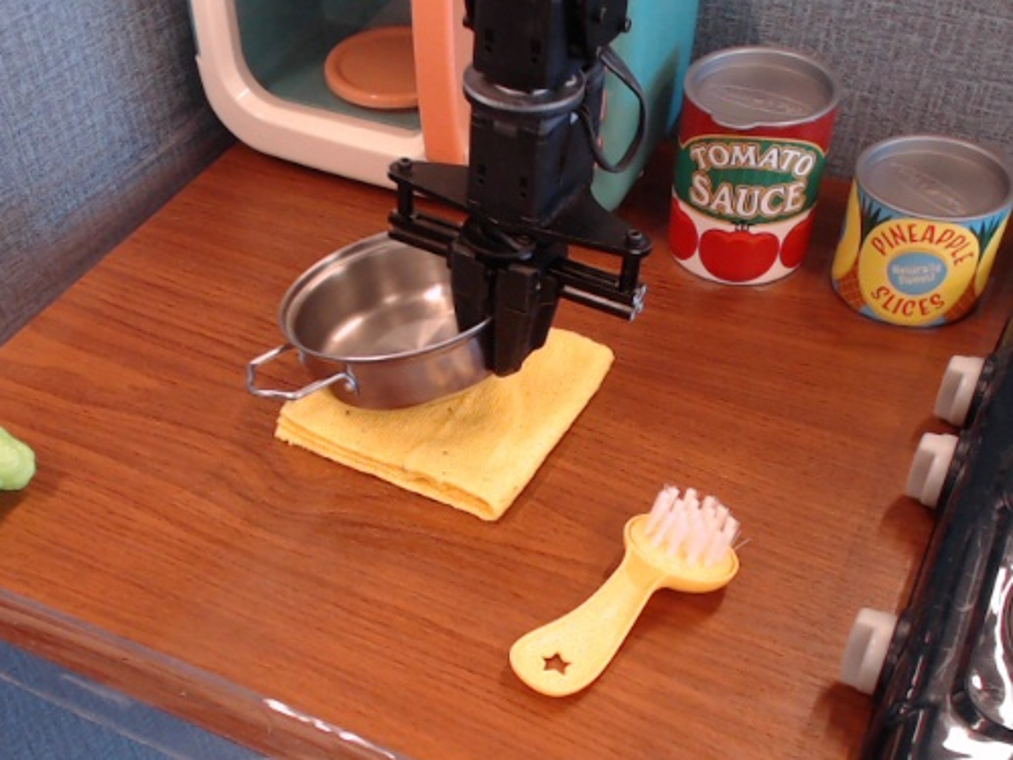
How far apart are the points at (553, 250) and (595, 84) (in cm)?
5.7
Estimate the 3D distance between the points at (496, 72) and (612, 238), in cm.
6.6
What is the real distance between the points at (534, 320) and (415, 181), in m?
0.07
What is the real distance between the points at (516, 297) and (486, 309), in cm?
2.5
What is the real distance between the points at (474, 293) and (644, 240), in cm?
6.6
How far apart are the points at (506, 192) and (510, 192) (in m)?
0.002
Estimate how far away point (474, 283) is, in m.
0.44
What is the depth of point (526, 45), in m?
0.38
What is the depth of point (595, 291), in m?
0.43
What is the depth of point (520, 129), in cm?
40.0
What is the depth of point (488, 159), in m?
0.41
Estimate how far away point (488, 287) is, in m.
0.45
